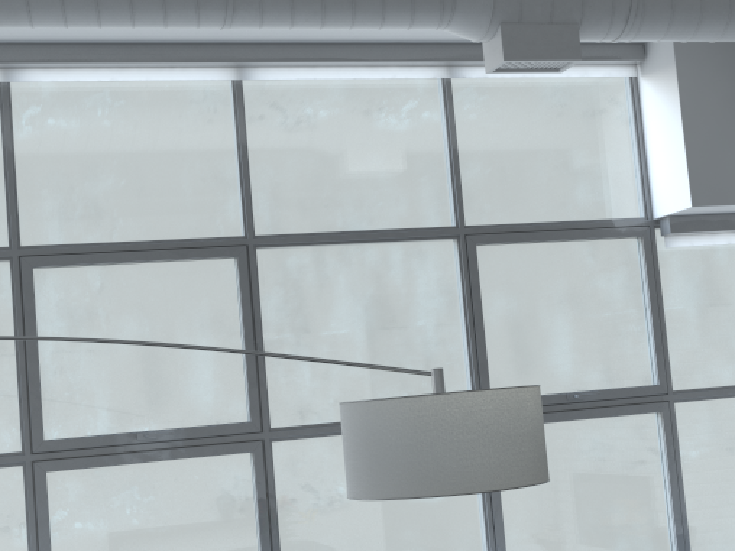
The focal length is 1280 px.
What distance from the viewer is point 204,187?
22300 mm

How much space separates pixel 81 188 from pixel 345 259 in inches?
193

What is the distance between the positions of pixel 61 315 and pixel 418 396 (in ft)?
56.6

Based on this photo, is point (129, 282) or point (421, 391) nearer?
point (129, 282)

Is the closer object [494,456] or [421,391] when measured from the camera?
[494,456]

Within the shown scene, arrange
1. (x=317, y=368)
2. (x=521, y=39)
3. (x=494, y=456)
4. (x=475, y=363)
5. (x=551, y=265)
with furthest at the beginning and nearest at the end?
(x=551, y=265), (x=317, y=368), (x=475, y=363), (x=521, y=39), (x=494, y=456)

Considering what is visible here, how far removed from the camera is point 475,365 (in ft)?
17.5

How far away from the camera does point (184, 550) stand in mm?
20275

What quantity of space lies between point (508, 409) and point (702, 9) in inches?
101

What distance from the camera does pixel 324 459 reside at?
73.1ft

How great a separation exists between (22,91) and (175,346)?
1823cm

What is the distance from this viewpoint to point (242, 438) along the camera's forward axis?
501 centimetres

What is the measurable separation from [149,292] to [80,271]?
4.36ft

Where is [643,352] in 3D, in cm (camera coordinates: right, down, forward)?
(559, 156, 2602)

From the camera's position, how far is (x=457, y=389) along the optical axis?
24.3 meters

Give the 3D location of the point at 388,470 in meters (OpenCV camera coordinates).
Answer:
(0.04, 0.39, 2.55)

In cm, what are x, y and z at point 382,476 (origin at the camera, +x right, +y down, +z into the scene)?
(3, 40, 256)

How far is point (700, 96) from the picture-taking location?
5440 mm

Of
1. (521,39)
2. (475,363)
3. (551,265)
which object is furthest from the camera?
(551,265)

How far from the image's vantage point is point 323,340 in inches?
896

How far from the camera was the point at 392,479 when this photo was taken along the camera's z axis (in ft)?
8.36

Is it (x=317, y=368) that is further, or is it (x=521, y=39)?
(x=317, y=368)

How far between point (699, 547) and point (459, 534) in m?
5.57
